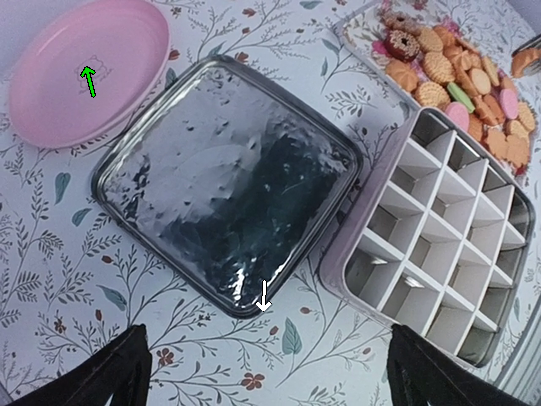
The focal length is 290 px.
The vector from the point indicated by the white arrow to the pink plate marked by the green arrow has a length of 11.9 inches.
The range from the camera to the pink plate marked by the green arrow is 9.8 inches.
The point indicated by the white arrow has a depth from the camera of 8.7 inches.
